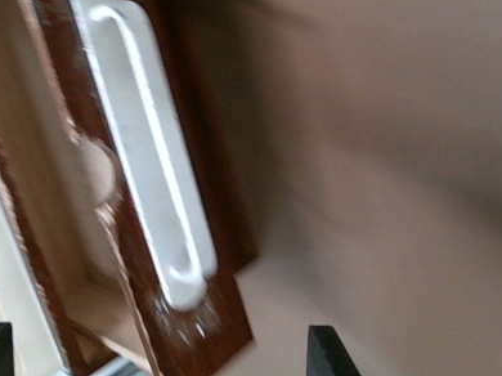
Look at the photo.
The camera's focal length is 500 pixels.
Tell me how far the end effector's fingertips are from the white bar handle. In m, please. Roughly 0.134 m
